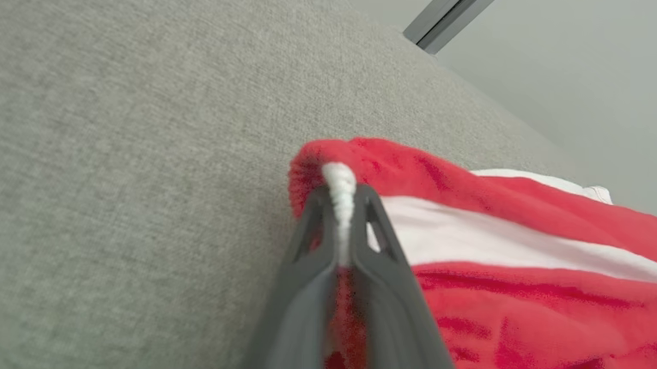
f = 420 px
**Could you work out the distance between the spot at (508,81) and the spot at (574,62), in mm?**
That's roughly 95 mm.

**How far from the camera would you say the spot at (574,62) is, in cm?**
The spot at (574,62) sits about 58.8 cm away.

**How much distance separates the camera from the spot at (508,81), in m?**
Close to 0.627 m.

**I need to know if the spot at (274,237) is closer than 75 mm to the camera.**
No

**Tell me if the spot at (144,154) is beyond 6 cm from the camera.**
Yes

